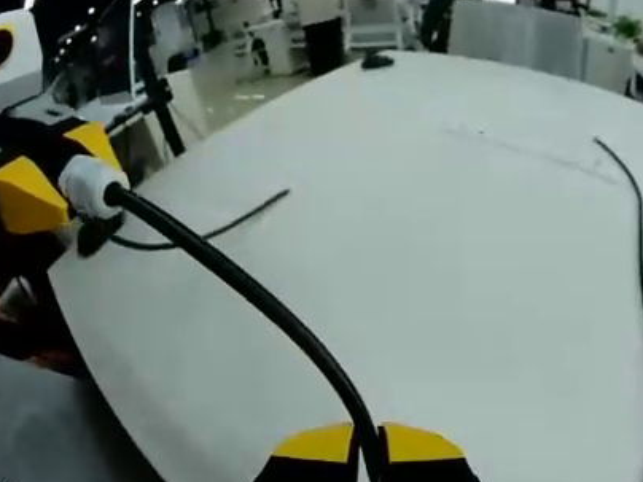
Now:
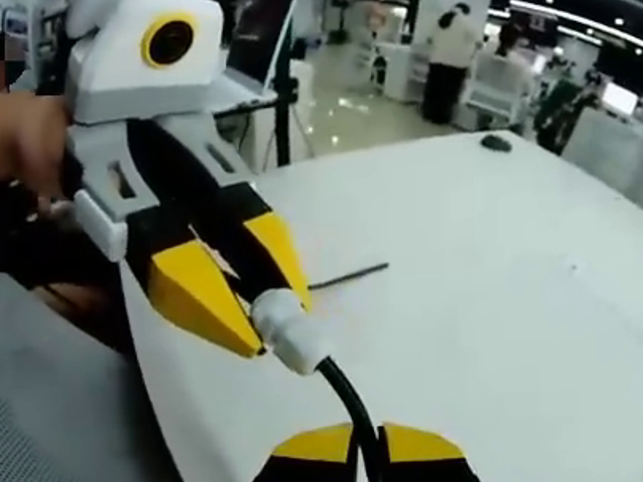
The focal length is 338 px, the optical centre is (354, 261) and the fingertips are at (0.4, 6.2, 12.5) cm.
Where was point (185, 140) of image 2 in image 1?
[27, 114]
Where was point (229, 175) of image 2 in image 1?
[58, 117]
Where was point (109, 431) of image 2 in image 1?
[83, 452]
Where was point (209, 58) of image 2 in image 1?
[31, 49]
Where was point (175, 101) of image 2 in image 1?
[16, 91]
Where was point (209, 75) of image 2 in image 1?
[37, 64]
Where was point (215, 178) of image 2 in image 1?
[46, 123]
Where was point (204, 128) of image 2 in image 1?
[43, 102]
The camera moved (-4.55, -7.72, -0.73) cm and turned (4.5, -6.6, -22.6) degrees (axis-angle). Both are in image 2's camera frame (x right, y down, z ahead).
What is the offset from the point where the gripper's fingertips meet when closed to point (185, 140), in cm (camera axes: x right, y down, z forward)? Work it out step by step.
In image 1: (27, 114)
Lens distortion: too large to triangulate
Estimated depth ~ 14.4 cm
Right of the camera ~ -8.4 cm
Down from the camera ~ -6.0 cm
From the fingertips = (right, down, depth) - fingertips = (-8.4, -6.0, 14.4) - (0.4, 6.2, 12.5) = (-8.8, -12.2, 1.9) cm
If I closed now, would that point be between the fingertips? no
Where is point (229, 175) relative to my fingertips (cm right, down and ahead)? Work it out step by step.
In image 1: (58, 117)
Lens distortion: too large to triangulate
Estimated depth ~ 14.7 cm
Right of the camera ~ -5.9 cm
Down from the camera ~ -4.0 cm
From the fingertips = (right, down, depth) - fingertips = (-5.9, -4.0, 14.7) - (0.4, 6.2, 12.5) = (-6.3, -10.2, 2.2) cm
If I closed now, would that point be between the fingertips? no
